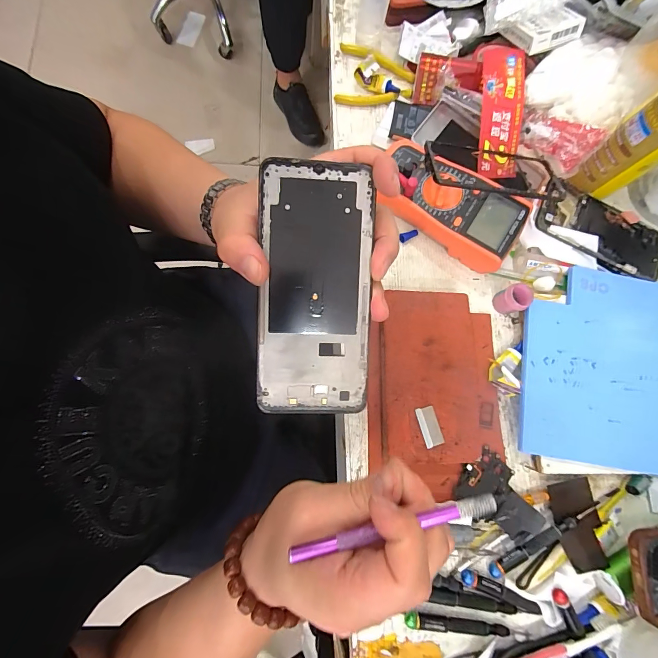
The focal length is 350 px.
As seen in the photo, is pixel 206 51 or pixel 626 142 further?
pixel 206 51

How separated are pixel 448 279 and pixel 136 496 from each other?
1.247 ft

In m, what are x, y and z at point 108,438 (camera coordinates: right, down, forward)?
(-0.162, 0.080, 0.257)

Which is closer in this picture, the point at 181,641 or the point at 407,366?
the point at 181,641

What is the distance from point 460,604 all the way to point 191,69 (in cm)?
179.6

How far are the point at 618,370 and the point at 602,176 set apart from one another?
9.26 inches

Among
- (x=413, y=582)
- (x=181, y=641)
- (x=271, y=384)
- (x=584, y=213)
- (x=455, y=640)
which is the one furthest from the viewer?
(x=584, y=213)

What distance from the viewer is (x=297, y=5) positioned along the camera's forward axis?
1.092 metres

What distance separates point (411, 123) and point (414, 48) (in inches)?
4.11

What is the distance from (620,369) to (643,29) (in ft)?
1.314

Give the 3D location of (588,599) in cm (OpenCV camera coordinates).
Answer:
(27.1, 28.2, 36.6)

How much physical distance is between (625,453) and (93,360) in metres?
0.520

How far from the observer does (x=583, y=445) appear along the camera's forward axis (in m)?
0.377

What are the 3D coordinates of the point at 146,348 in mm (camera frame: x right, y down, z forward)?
(-152, 16, 293)

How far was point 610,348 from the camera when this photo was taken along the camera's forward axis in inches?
15.74

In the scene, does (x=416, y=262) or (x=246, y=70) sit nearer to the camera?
(x=416, y=262)

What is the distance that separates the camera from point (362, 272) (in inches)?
9.04

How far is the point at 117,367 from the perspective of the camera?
0.896 ft

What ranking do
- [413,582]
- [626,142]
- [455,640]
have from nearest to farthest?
1. [413,582]
2. [455,640]
3. [626,142]

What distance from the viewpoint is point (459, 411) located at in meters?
0.360

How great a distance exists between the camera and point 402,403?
35.6 centimetres

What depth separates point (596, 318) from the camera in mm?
405

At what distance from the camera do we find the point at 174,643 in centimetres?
25.7
